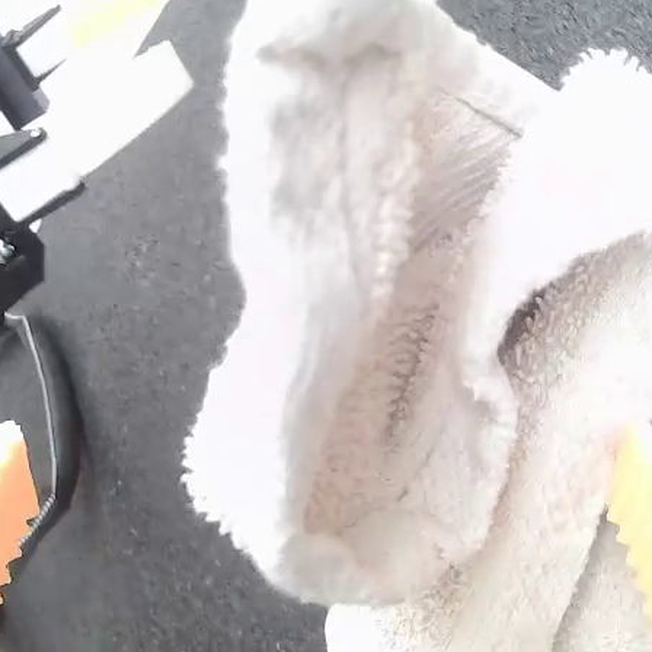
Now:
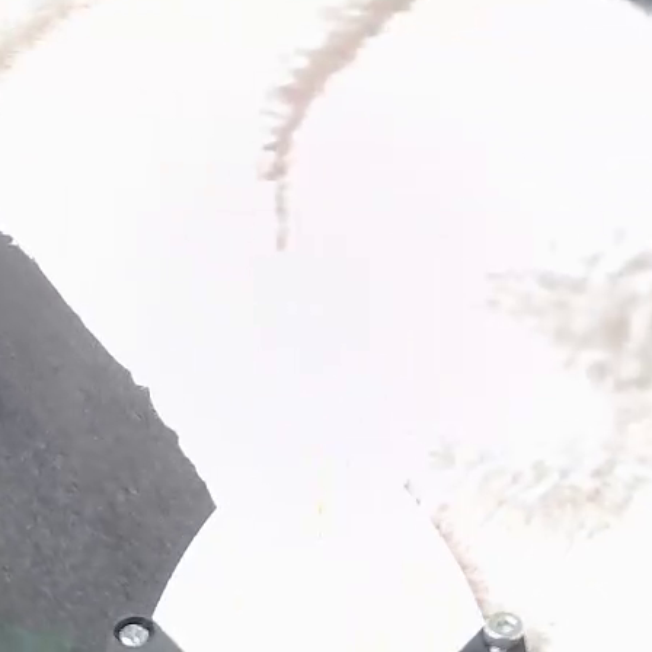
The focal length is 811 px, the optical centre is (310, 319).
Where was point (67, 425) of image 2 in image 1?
[249, 568]
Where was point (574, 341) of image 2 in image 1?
out of view
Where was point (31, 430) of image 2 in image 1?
[190, 562]
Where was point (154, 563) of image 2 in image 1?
out of view
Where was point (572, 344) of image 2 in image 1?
out of view
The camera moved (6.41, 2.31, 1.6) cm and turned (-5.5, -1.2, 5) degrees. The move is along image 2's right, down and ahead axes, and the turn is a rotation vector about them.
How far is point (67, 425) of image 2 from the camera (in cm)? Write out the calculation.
Same point in image 1: (249, 568)
Lens distortion: too large to triangulate
Estimated depth ≈ 22.9 cm
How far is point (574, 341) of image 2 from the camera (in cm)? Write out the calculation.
Same point in image 1: out of view, so can't triangulate
Estimated depth ≈ 10.2 cm
